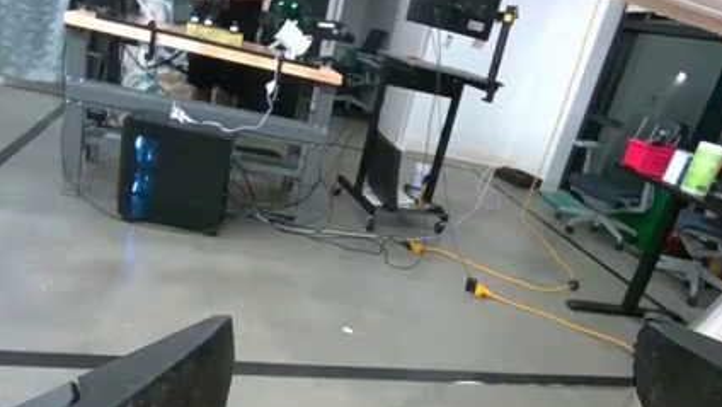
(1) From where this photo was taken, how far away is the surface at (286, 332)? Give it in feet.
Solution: approx. 6.3 ft
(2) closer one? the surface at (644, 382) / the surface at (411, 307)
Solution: the surface at (644, 382)
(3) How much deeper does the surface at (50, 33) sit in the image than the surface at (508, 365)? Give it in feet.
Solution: approx. 6.2 ft
